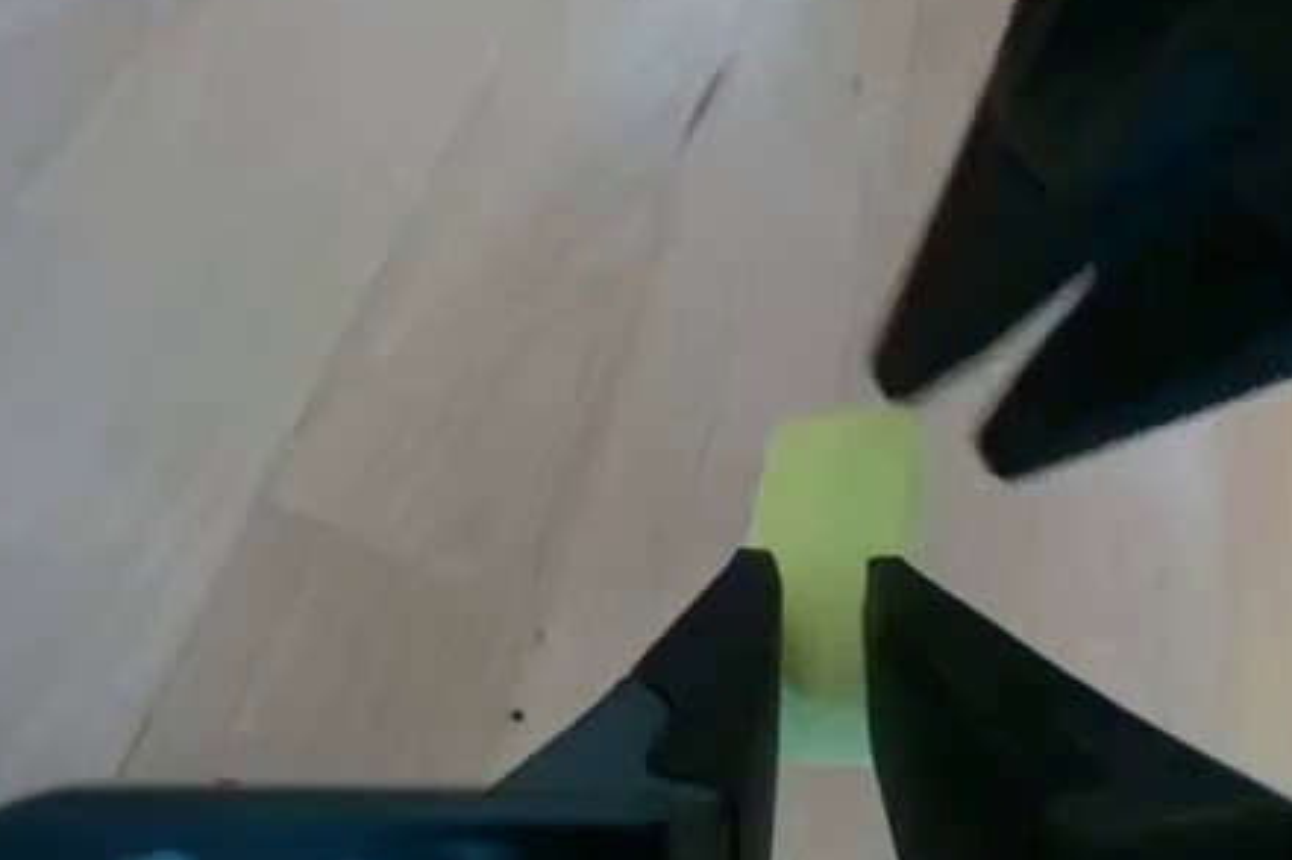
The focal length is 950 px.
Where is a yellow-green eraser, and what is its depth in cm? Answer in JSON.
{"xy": [826, 623], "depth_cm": 10.6}
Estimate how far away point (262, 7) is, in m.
0.160
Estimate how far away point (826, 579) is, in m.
0.109
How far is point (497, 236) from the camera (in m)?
0.173
